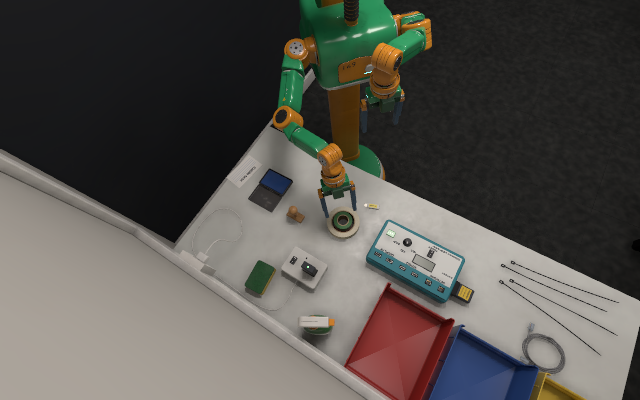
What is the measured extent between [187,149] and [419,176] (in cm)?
138.1

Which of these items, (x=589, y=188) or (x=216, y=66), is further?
(x=589, y=188)

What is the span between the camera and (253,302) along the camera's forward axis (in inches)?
40.52

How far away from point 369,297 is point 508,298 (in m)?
0.416

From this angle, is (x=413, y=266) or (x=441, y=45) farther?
(x=441, y=45)

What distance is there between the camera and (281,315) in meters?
1.008

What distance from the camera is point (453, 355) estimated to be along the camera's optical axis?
91.3 cm

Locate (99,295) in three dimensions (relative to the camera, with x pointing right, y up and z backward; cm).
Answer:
(-21.3, -9.2, -30.8)

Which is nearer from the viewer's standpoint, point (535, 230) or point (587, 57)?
point (535, 230)

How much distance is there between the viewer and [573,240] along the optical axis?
5.846ft

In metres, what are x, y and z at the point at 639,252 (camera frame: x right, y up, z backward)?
(1.728, -0.284, -1.722)

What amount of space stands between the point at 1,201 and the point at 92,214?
0.431 meters

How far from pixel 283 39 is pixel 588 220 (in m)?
2.066

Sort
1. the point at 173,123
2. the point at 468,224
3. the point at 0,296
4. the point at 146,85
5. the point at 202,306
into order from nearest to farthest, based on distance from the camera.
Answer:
1. the point at 0,296
2. the point at 202,306
3. the point at 468,224
4. the point at 146,85
5. the point at 173,123

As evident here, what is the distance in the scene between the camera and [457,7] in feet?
8.581

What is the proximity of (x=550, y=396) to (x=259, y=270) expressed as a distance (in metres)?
0.887

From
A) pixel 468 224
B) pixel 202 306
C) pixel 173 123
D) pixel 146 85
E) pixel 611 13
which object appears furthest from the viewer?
pixel 611 13

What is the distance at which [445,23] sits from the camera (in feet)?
8.387

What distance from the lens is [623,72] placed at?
2200 mm

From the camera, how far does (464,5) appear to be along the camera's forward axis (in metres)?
2.617

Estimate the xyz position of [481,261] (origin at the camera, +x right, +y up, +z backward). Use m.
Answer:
(0.514, -0.196, -1.014)

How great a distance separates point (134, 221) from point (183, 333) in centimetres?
142.1

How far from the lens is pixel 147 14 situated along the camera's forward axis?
1.166 metres
